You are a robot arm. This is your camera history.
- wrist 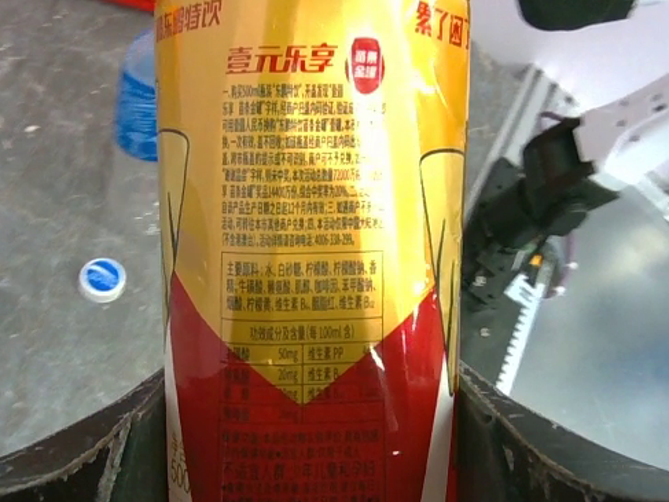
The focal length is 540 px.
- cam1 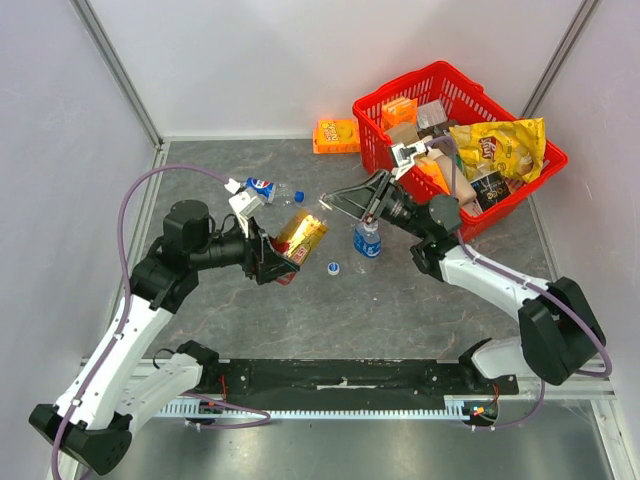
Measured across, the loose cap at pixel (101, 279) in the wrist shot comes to 3 centimeters.
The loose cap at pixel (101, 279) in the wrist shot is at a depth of 39 centimeters.
